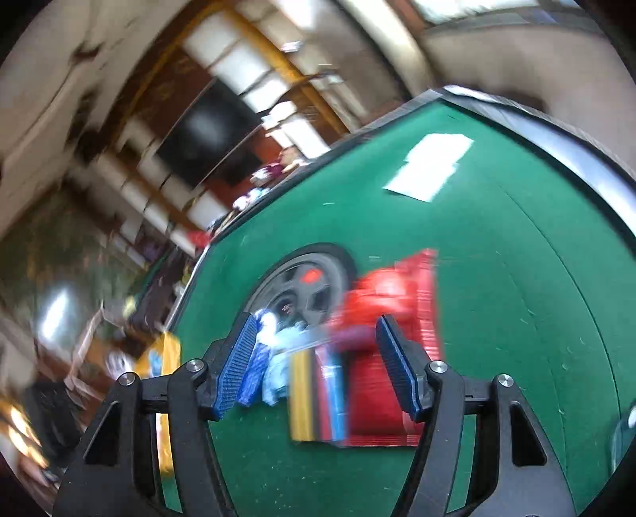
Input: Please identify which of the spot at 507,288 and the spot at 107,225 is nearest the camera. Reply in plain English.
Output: The spot at 507,288 is closer to the camera.
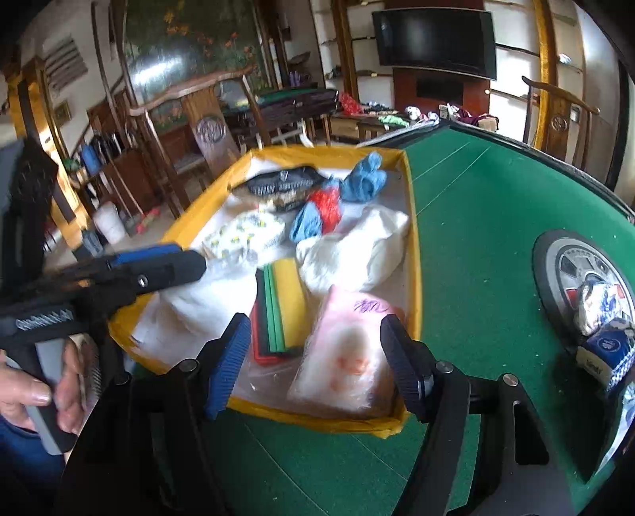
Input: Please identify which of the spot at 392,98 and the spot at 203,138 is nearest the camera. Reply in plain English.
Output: The spot at 203,138 is closer to the camera.
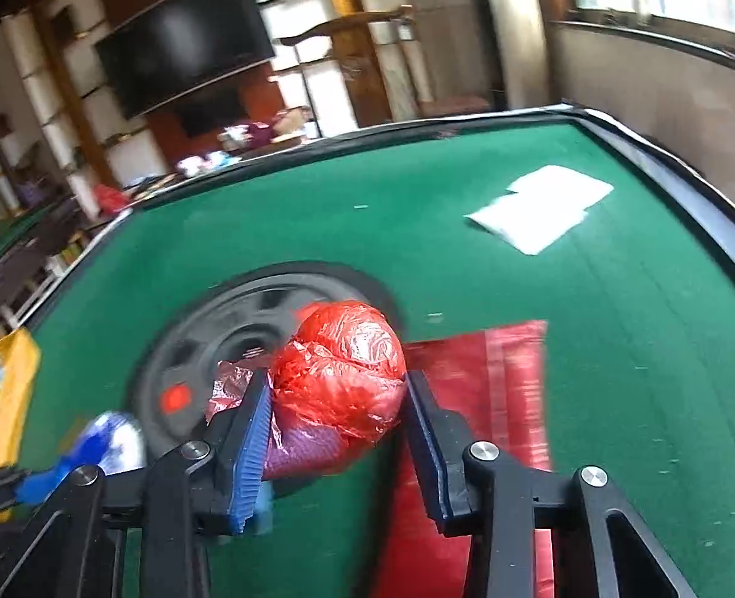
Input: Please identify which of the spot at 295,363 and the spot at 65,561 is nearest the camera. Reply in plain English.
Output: The spot at 65,561 is closer to the camera.
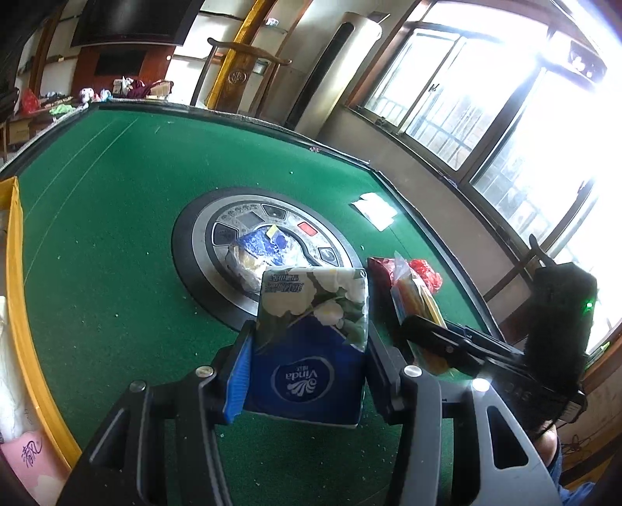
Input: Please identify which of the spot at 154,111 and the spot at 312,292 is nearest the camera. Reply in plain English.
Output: The spot at 312,292 is closer to the camera.
